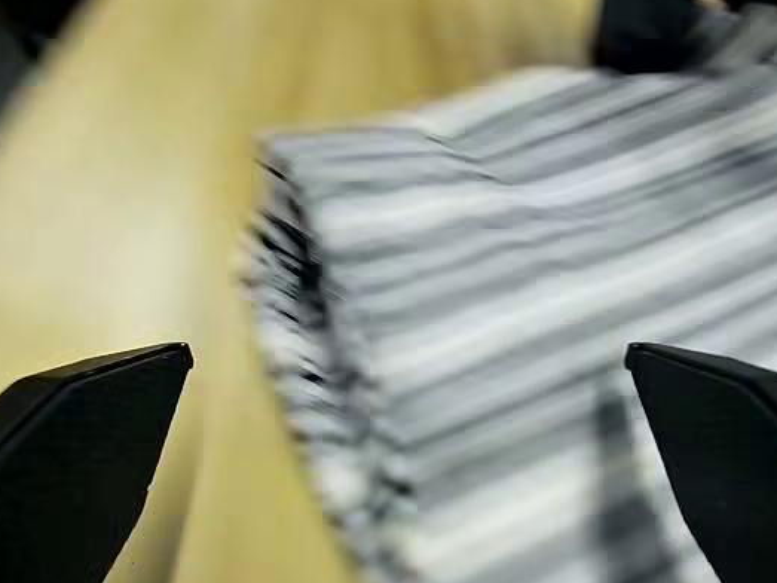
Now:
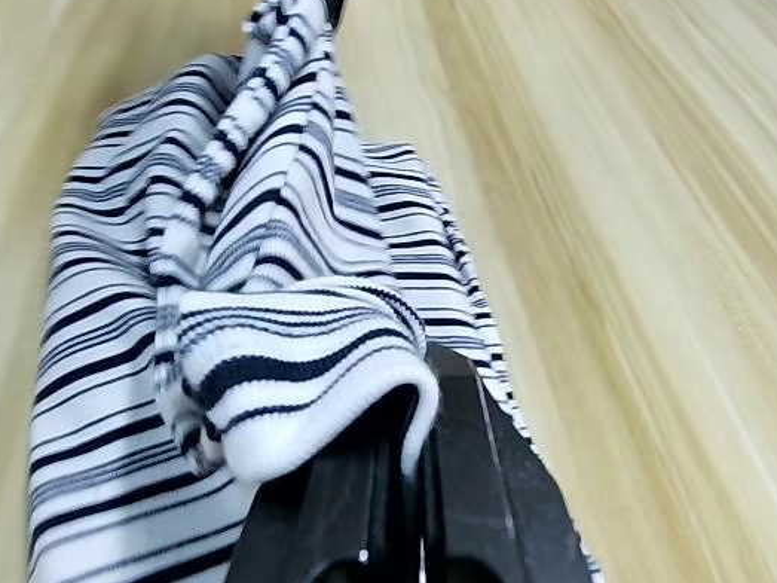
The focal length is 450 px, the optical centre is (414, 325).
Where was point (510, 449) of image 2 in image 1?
on the gripper
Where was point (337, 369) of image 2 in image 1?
moved
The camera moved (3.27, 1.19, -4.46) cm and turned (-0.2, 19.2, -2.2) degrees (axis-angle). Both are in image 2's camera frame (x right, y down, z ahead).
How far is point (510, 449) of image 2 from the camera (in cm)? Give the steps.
Same point in image 1: it moves with the camera, so can't triangulate
Estimated depth ≈ 6.2 cm
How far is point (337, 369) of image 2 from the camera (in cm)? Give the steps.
Same point in image 1: it moved, so can't triangulate
Estimated depth ≈ 6.3 cm
